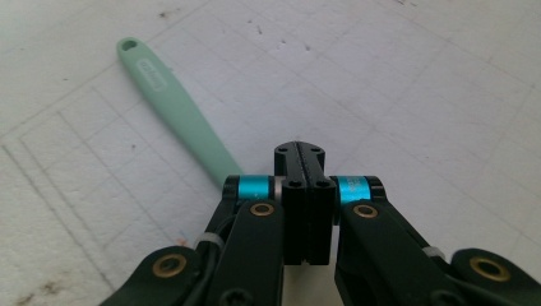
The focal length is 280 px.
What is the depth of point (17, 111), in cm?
13.6
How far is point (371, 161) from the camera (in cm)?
12.6
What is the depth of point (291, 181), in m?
0.077
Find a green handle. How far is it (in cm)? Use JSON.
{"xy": [166, 94], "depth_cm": 13.6}
